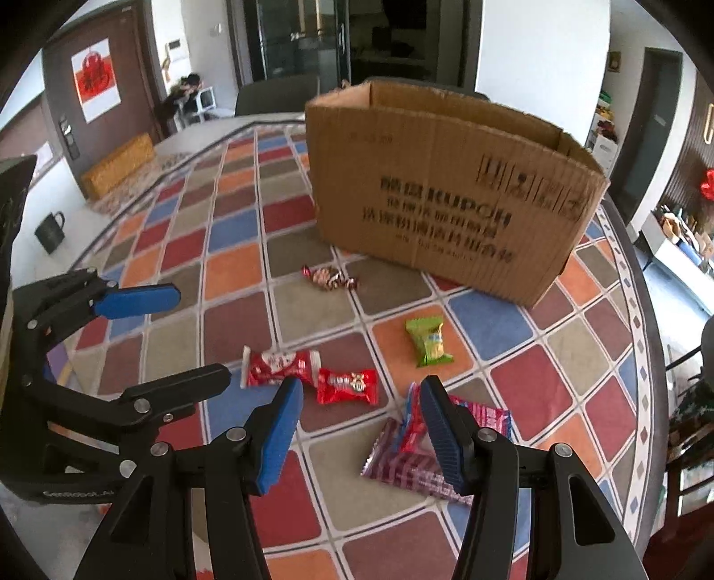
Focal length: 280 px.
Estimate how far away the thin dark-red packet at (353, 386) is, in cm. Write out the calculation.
Real span ~ 4.3 cm
Edge pixels: (317, 386), (376, 387)
Span in pixels = sqrt((376 - 317)**2 + (387 - 386)**2) = 59 px
Distance = focal length * real span / span in pixels = 280 * 4.3 / 59 = 20.4 cm
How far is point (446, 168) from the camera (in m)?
0.166
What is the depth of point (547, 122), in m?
0.192
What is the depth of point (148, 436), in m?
0.073
